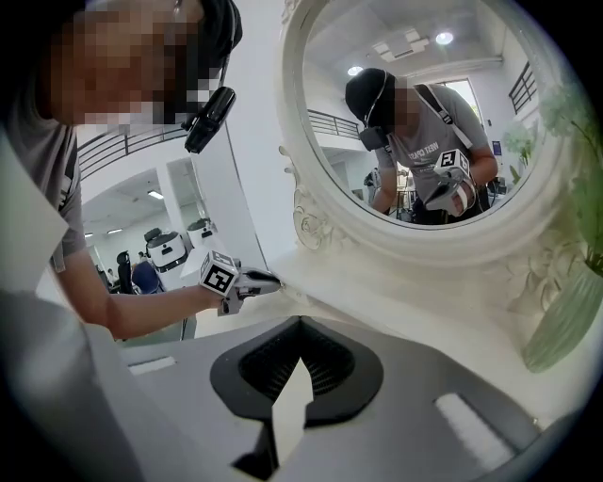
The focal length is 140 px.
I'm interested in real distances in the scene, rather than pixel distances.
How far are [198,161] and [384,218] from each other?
3.271 feet

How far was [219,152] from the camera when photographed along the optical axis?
72.6cm

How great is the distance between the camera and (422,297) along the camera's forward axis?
0.24 meters

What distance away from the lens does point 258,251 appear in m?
0.99

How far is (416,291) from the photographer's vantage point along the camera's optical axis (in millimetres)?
250

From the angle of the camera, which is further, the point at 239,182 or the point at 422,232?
the point at 239,182

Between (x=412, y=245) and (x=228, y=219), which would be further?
(x=228, y=219)

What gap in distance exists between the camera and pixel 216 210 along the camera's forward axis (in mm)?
794

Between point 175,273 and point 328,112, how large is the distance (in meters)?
2.38

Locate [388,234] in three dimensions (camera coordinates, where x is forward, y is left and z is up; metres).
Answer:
(0.271, -0.181, 0.013)

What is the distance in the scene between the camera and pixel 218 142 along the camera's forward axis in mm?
705

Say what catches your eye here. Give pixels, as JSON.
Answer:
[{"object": "oval mirror", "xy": [424, 113]}]

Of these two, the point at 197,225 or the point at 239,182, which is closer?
the point at 239,182

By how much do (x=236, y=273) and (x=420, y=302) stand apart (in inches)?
15.42

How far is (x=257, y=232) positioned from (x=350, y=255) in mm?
743

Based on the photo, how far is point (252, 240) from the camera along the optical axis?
0.95m

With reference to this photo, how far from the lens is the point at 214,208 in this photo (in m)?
0.79

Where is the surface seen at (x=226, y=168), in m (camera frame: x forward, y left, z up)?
(0.773, 0.475, 0.453)
